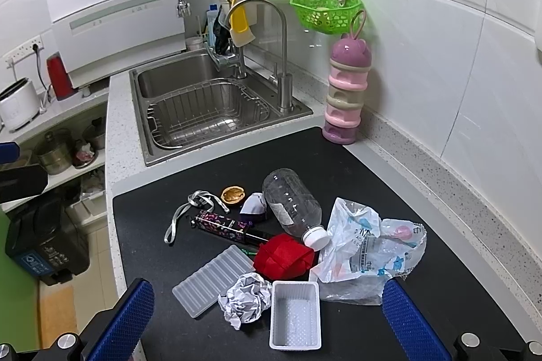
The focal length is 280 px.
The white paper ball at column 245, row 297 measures 6.4 cm across.
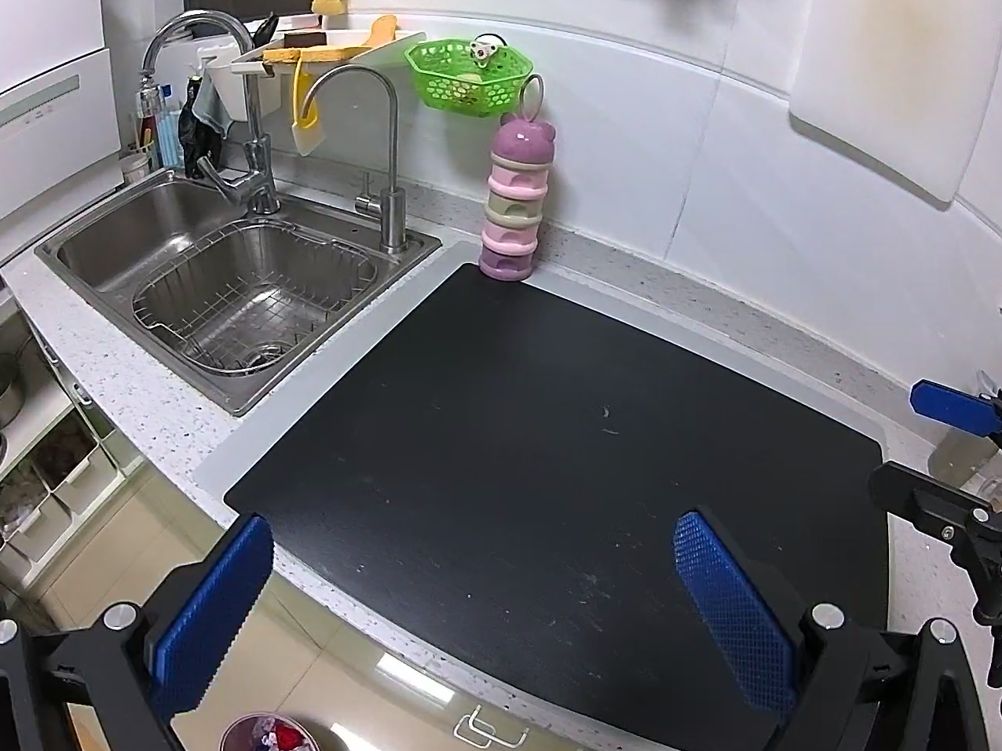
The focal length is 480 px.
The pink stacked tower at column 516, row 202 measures 7.3 cm across.
